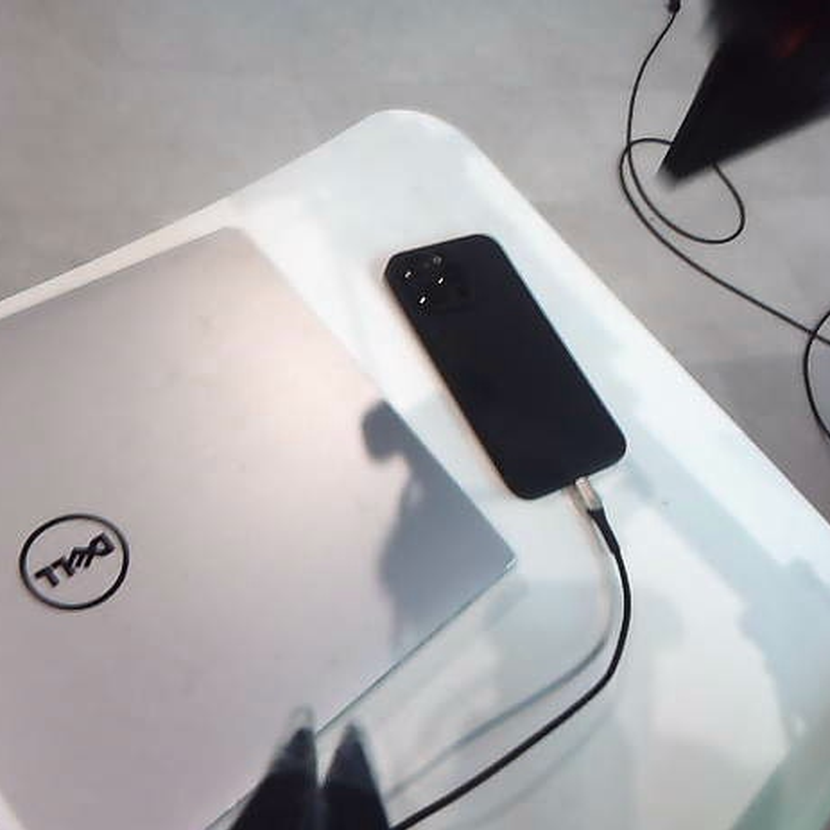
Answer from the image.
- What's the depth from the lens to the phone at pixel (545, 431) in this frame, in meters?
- 0.440 meters
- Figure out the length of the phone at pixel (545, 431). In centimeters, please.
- 16.0 centimeters
